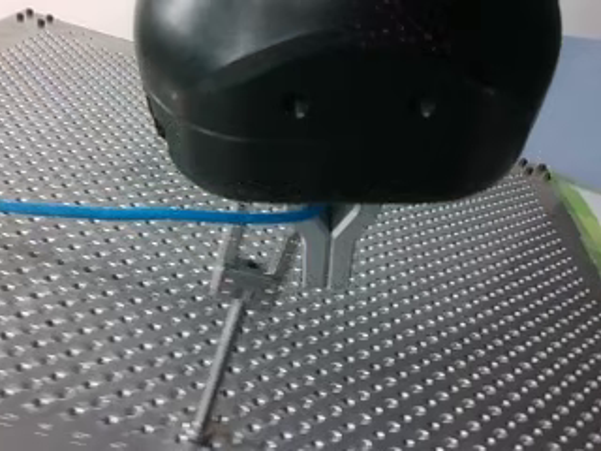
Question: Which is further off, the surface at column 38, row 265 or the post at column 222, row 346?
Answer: The surface at column 38, row 265

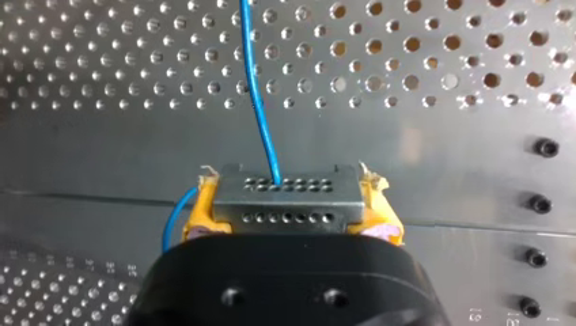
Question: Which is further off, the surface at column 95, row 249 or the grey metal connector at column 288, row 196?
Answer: The surface at column 95, row 249

